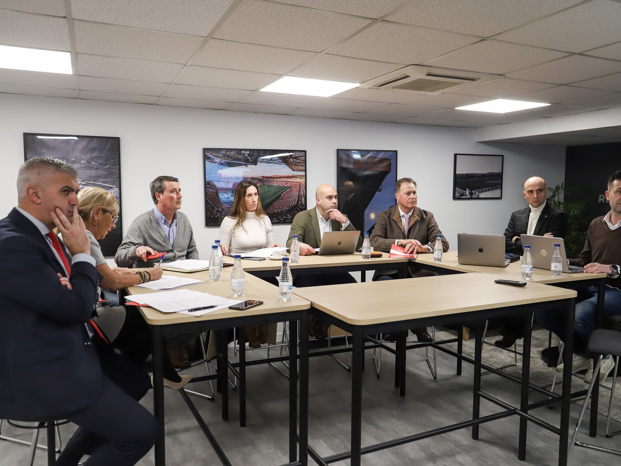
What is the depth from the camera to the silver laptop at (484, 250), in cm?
336.7
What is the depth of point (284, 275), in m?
2.064
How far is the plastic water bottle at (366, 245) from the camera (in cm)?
362.5
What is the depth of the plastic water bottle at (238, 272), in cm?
217.4
